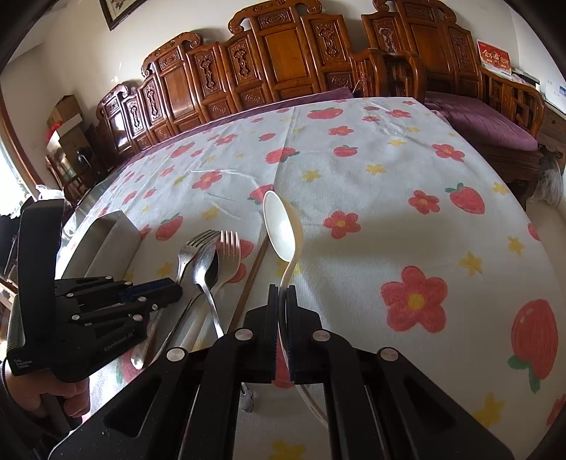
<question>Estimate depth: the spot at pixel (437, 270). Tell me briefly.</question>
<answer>Around 14.3 cm.</answer>
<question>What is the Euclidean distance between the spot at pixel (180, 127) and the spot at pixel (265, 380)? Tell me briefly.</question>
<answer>About 153.8 cm.</answer>
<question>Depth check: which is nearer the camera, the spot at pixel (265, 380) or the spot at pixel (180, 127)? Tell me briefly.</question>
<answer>The spot at pixel (265, 380), by the look of it.</answer>
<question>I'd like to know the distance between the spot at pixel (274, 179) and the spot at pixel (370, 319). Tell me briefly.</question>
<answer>About 20.9 cm apart.</answer>
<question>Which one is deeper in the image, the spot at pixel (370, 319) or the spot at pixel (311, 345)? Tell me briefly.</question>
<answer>The spot at pixel (370, 319).</answer>
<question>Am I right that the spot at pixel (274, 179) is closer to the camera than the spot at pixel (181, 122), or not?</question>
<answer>yes</answer>
